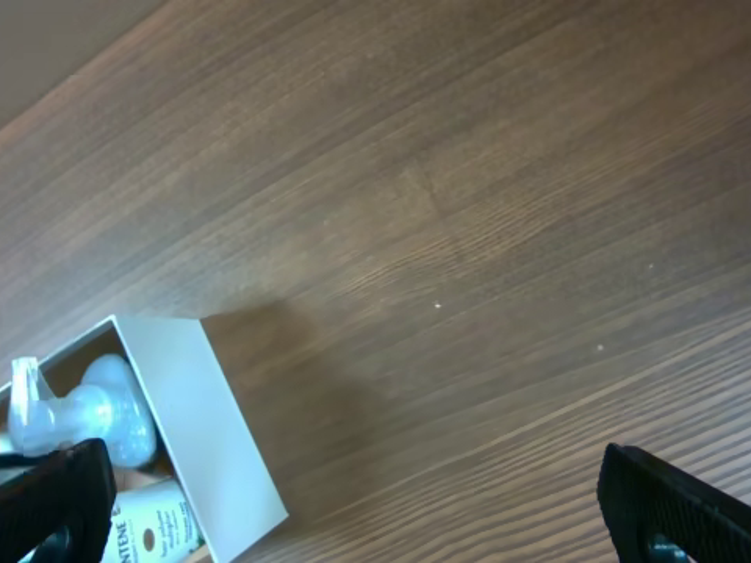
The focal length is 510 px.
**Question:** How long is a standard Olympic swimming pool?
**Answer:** 50 metres

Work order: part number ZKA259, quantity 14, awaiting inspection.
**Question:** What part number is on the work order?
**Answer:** ZKA259

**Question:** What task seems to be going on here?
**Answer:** Possibly picking or placing items in a box

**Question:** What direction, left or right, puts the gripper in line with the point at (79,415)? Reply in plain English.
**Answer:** Confirmed: left.

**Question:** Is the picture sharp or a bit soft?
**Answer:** It is a bit soft, with fine details slightly blurred.

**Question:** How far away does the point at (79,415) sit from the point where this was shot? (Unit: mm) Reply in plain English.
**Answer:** It's 307 millimetres away.

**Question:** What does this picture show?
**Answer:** A mostly bare brown wood-grain surface with a white open box holding a translucent item and a printed white container at the lower left, and dark gripper fingers at the bottom edges.

